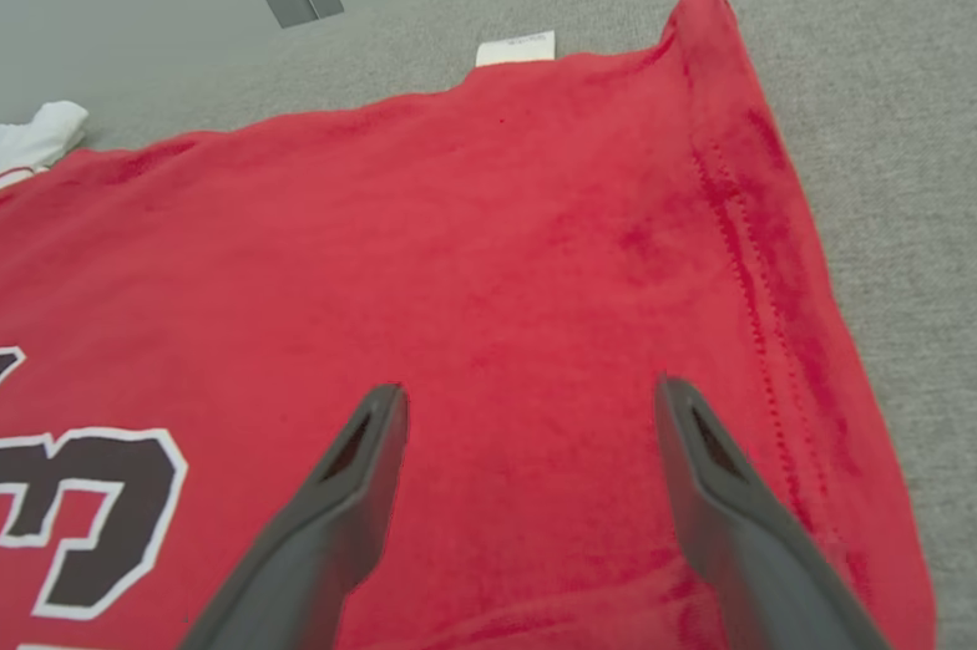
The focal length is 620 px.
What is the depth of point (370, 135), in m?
0.203
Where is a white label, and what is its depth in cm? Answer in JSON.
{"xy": [532, 46], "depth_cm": 21.4}
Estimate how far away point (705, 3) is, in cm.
18.2
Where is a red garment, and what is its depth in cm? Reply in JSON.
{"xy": [510, 243], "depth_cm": 15.8}
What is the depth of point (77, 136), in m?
0.286
